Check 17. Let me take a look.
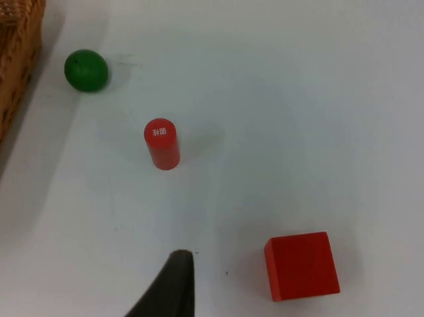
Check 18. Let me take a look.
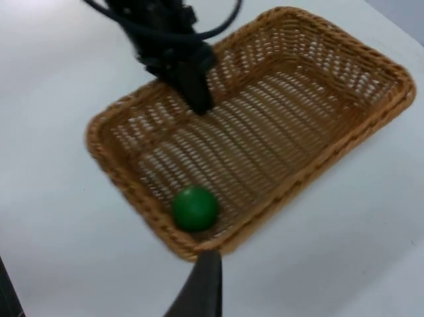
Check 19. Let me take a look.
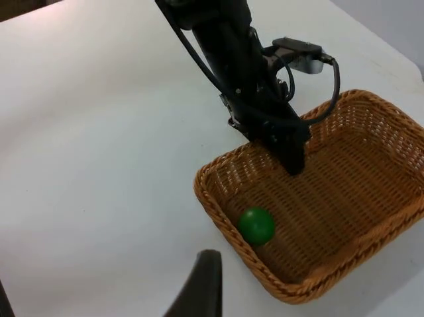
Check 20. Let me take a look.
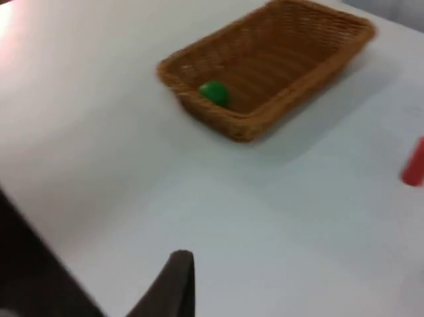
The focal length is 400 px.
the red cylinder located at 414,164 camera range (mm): 468
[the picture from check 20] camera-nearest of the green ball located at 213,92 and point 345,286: point 345,286
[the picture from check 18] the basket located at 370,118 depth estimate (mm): 430
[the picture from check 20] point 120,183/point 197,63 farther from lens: point 197,63
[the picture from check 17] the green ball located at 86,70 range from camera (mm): 418
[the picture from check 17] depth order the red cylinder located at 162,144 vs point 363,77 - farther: point 363,77
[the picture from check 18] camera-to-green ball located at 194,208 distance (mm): 448
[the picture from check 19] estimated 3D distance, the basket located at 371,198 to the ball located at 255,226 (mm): 174
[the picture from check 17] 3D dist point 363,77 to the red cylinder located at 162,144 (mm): 245
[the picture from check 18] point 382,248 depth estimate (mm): 489
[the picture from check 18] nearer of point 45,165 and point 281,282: point 281,282
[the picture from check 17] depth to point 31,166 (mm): 418
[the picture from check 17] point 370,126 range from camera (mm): 428
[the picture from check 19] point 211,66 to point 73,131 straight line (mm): 260
